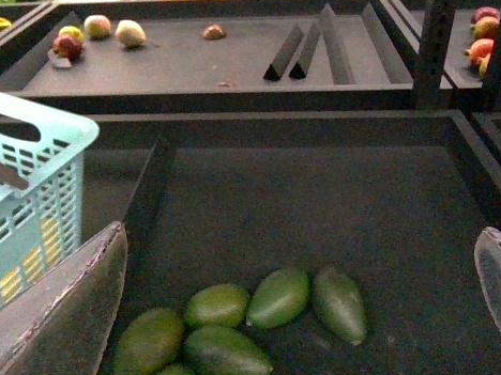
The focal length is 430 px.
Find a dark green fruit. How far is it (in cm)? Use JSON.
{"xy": [281, 297], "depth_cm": 52.2}
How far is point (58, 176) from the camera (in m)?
0.46
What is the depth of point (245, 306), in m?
0.52
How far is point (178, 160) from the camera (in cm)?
83.0
